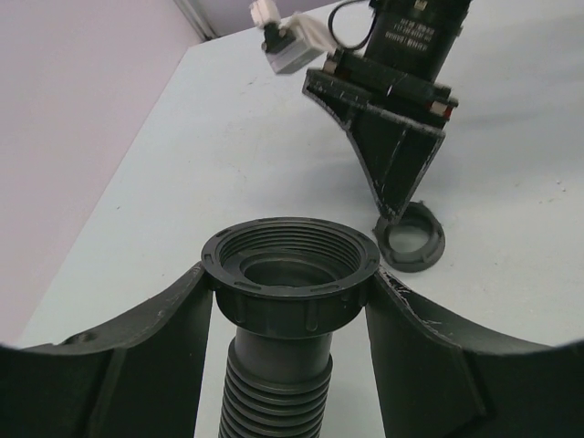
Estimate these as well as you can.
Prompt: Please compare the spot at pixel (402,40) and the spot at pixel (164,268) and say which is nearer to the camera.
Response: the spot at pixel (402,40)

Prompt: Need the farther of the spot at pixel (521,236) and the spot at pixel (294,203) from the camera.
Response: the spot at pixel (294,203)

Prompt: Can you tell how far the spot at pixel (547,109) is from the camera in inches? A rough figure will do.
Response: 13 inches

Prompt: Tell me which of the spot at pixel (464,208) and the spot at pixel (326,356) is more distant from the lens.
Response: the spot at pixel (464,208)

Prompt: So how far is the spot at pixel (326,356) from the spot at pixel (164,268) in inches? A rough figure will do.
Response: 13 inches

